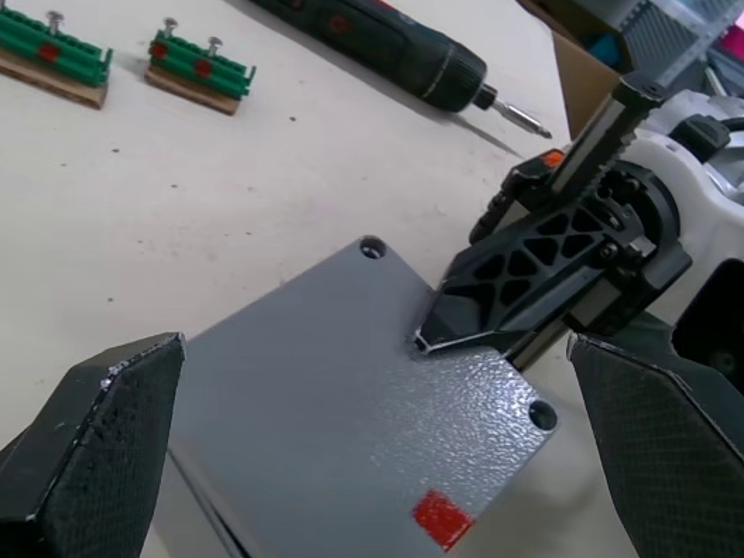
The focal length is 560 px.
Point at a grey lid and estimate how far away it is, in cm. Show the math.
Position in the image: (339, 464)
Endpoints: (227, 318), (454, 543)
Size in pixels = sqrt((454 - 227)^2 + (543 - 318)^2) = 320 px
Real size ≈ 7.3 cm
Depth = focal length * real size / size in pixels = 560 * 7.3 / 320 = 12.8 cm
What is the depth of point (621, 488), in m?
0.085
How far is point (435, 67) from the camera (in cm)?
34.0
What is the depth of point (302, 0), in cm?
32.2
